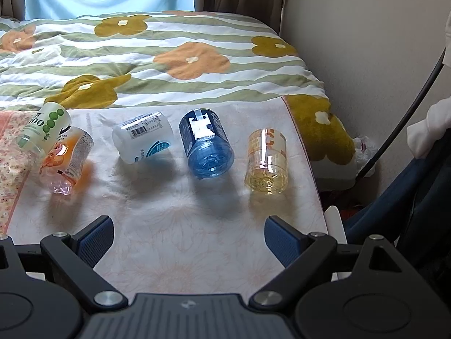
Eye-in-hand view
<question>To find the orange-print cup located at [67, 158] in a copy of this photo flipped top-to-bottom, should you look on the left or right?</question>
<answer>left</answer>
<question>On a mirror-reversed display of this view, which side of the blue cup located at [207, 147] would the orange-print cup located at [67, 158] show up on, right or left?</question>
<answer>right</answer>
